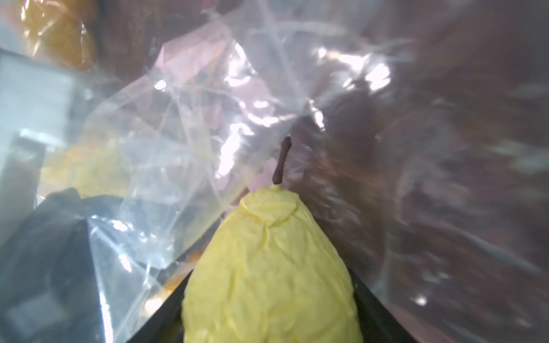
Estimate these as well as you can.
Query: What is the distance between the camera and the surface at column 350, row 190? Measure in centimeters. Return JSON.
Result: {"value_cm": 8.9}
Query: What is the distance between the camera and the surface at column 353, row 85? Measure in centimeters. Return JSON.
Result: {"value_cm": 7.8}
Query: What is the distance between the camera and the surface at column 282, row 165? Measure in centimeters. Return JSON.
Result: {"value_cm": 10.7}
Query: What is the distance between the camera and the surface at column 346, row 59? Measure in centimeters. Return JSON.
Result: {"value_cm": 7.7}
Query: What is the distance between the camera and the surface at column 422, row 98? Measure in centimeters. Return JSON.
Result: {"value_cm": 6.6}
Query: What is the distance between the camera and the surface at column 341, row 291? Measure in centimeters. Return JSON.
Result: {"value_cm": 6.8}
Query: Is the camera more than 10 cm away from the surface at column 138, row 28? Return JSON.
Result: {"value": true}
